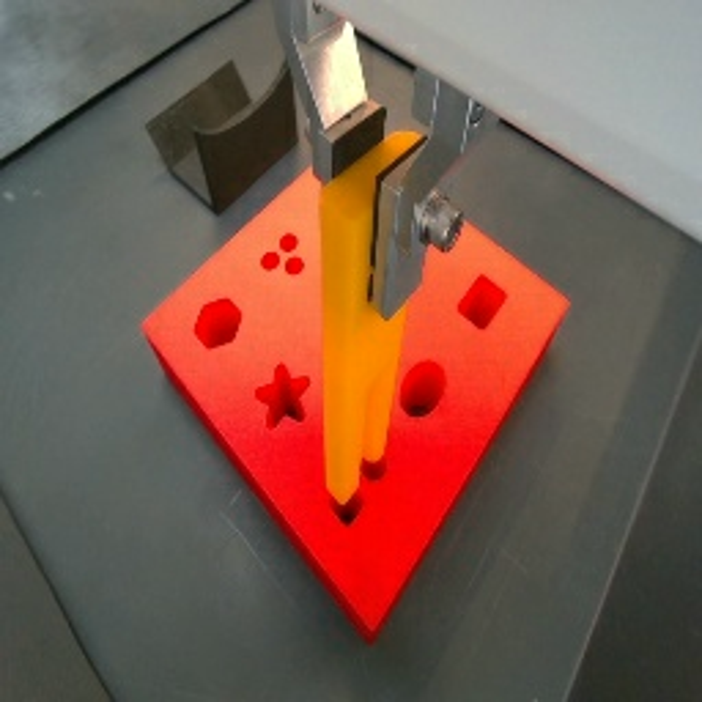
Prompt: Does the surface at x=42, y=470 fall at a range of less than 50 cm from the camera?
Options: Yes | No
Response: Yes

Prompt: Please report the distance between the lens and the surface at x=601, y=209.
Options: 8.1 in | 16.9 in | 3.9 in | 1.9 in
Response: 16.9 in

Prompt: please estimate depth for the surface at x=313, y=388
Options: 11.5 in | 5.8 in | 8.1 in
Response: 11.5 in

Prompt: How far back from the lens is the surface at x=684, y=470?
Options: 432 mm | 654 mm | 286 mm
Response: 286 mm

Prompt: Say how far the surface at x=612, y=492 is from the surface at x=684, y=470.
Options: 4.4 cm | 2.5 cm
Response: 4.4 cm

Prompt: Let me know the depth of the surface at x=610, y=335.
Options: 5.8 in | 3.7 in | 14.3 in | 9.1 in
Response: 14.3 in

